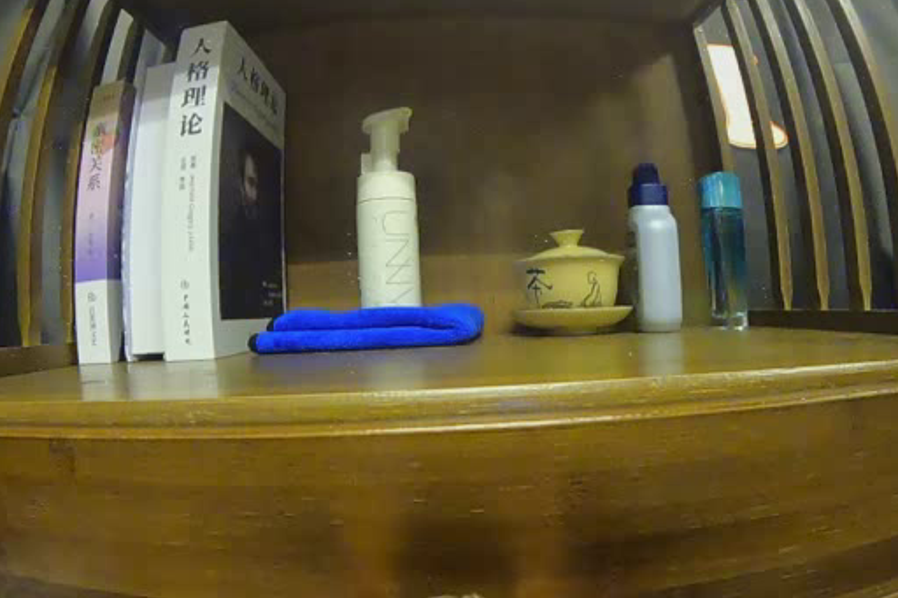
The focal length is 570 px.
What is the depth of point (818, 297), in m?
0.34
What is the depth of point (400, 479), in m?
0.14
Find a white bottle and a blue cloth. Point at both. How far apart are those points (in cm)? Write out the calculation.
White bottle: at (383, 186), depth ≈ 38.2 cm
Blue cloth: at (383, 327), depth ≈ 34.8 cm
Difference in the image plane ≈ 12.0 cm
Depth difference = 38.2 - 34.8 = 3.4 cm
Straight-line distance = √(difference in the image plane² + depth difference²) = √(12.0² + 3.4²) = 12.5 cm
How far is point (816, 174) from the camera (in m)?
0.33
